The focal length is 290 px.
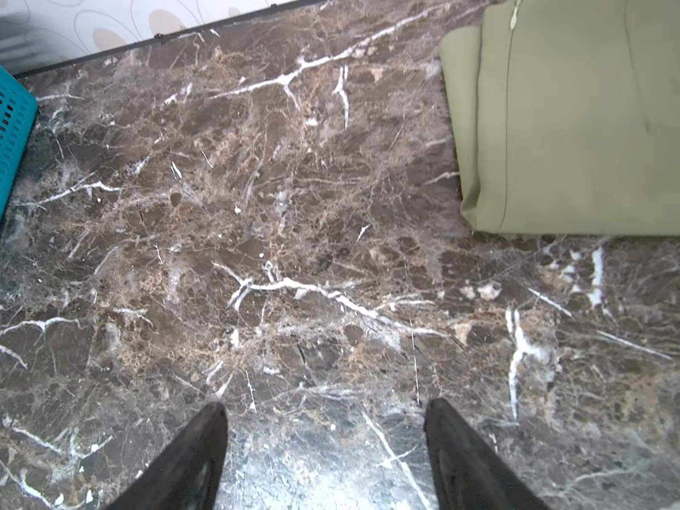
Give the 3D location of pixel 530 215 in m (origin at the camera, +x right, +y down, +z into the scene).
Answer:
(0.127, -0.025, 0.198)

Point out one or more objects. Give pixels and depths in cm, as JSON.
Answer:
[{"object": "olive-green skirt", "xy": [603, 123], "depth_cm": 20.9}]

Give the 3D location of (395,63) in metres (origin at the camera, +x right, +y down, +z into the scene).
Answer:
(0.055, -0.180, 0.290)

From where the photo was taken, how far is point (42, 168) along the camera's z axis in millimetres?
391

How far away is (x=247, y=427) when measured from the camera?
24.6 centimetres

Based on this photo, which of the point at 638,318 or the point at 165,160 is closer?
the point at 638,318

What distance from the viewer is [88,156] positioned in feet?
1.221

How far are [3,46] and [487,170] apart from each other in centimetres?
75.3

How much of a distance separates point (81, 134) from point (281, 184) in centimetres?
33.3

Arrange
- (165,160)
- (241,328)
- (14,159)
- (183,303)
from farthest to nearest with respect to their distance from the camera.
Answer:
(14,159) → (165,160) → (183,303) → (241,328)

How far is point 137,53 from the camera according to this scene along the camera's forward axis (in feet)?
1.294

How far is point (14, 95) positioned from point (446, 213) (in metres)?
0.604

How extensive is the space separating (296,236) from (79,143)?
365 mm

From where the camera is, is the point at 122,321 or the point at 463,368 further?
the point at 122,321

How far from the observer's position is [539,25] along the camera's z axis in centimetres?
23.3

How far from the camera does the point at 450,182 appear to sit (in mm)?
252

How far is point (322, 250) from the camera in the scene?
266 millimetres

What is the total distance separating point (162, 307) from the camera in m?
0.293
